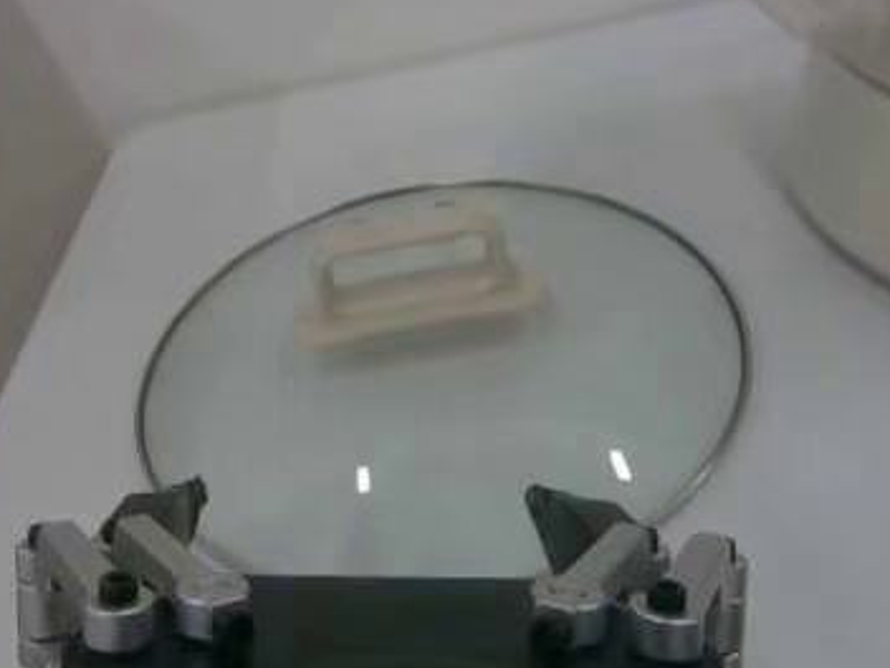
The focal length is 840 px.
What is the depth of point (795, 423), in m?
0.318
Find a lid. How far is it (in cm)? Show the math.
Position in the image: (471, 340)
Opposite edges: (145, 379), (747, 379)
Size in the image = 747 - 145 = 602 px
True size ≈ 27.8 cm
Depth = focal length × true size / size in the image = 840 × 27.8 / 602 = 38.8 cm
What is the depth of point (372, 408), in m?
0.373
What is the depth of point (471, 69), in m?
0.640
